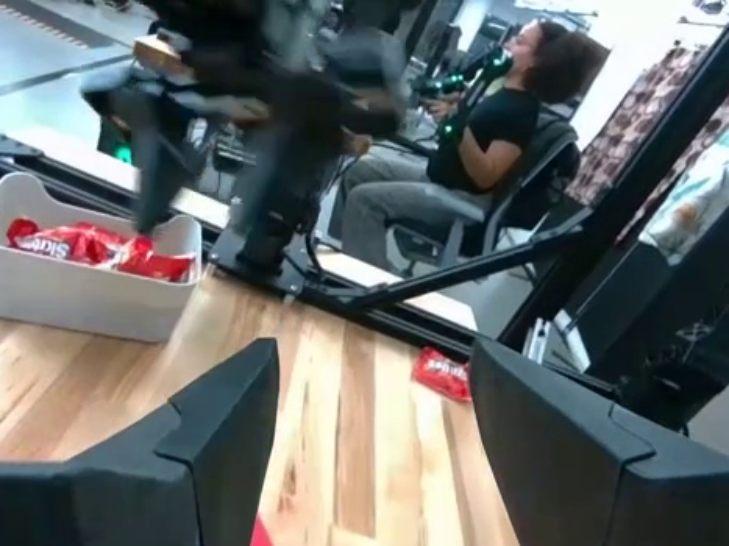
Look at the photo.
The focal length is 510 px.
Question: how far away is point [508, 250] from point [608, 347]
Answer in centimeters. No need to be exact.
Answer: Around 219 centimeters.

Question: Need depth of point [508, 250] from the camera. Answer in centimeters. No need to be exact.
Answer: Around 64 centimeters.

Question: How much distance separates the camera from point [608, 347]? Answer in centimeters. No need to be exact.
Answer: Around 255 centimeters.

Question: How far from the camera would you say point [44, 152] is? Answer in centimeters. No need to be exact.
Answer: Around 67 centimeters.

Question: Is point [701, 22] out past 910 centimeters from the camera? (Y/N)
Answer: N.

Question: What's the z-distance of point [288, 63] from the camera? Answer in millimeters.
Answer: Around 259 millimeters.

